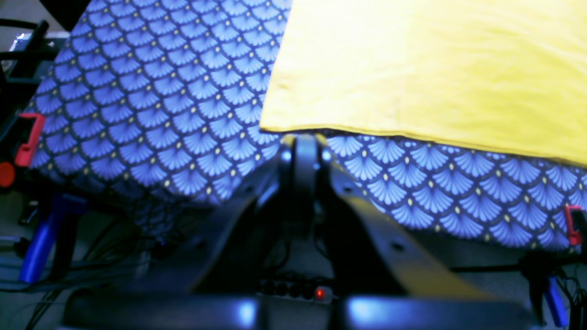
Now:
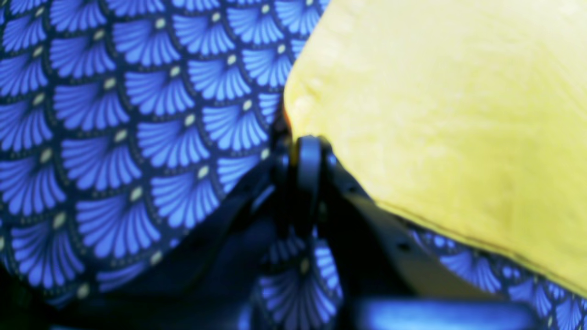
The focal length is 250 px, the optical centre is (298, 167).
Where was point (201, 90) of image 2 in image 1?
[234, 101]
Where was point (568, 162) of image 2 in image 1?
[440, 79]
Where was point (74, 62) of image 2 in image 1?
[179, 104]
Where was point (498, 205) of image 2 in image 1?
[396, 112]
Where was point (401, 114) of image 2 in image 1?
[333, 83]
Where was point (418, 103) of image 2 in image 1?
[341, 75]
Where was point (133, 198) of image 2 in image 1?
[219, 151]
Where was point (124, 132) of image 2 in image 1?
[207, 126]
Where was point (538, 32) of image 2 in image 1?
[410, 14]
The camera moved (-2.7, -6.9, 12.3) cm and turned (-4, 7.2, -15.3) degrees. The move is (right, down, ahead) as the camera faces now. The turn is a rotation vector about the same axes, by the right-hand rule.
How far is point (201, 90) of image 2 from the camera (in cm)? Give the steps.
Same point in image 1: (234, 101)
Lens distortion: small
Corrected for the turn = (234, 101) rotated by (4, -7.2, 15.3) degrees = (221, 59)
Parallax in y = 59 - 90 = -31 px
Pixels from centre = 59 - 167 = -108 px
Depth = (focal length · move down - pixels from centre · move ahead) / parallax = (250 · (-6.9) - (-108) · 12.3) / (-31) = (-1725 - (-1328.4)) / (-31) = -396.6 / (-31) = 12.8 cm
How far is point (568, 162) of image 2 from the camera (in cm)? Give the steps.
Same point in image 1: (440, 79)
Lens distortion: too large to triangulate
Depth by eye ≈ 14.8 cm
